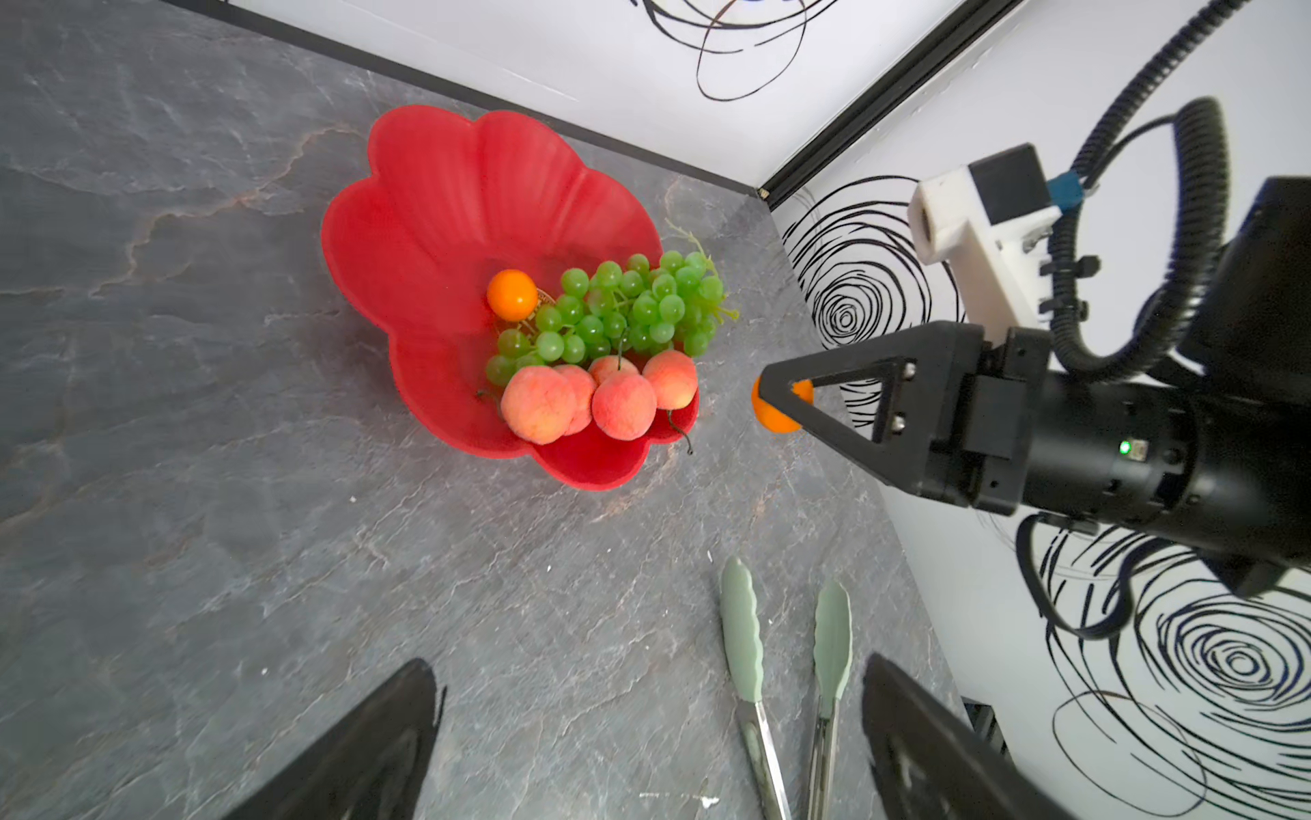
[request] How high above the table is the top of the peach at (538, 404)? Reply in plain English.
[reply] Its top is 2.5 inches up.
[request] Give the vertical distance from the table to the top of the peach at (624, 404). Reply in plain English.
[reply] It reaches 2.6 inches.
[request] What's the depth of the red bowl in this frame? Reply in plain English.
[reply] 12.0 inches or so.
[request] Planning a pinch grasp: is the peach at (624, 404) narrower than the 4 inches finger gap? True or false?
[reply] True
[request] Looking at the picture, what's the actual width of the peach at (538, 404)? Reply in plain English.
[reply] I'd estimate 1.5 inches.
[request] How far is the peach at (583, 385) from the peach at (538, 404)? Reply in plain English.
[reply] About 2.0 inches.
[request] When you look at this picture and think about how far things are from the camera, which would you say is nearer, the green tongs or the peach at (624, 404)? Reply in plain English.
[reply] The peach is in front.
